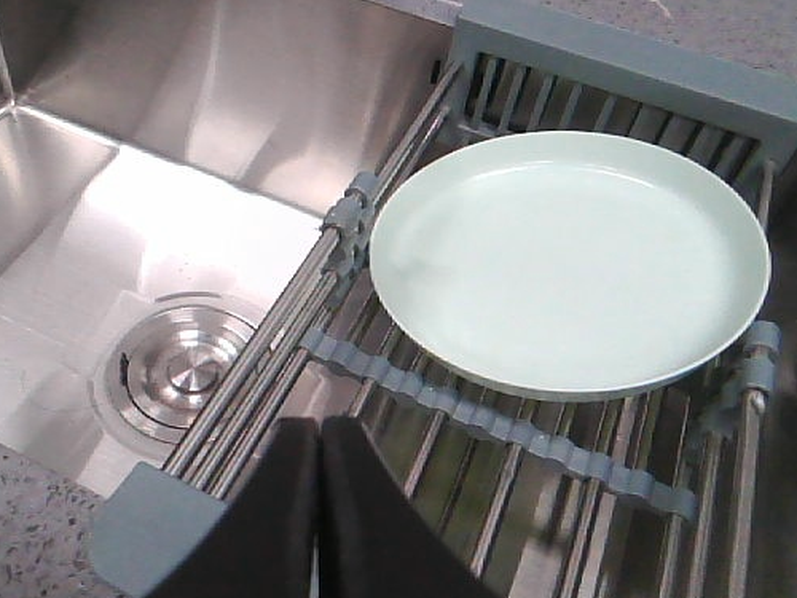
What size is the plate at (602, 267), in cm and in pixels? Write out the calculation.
Real size: about 17.5 cm
Edge pixels: (369, 255), (769, 277)
Size in pixels = sqrt((769 - 369)^2 + (277 - 255)^2) = 401 px
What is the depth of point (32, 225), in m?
0.581
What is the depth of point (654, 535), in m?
0.331
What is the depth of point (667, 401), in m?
0.383
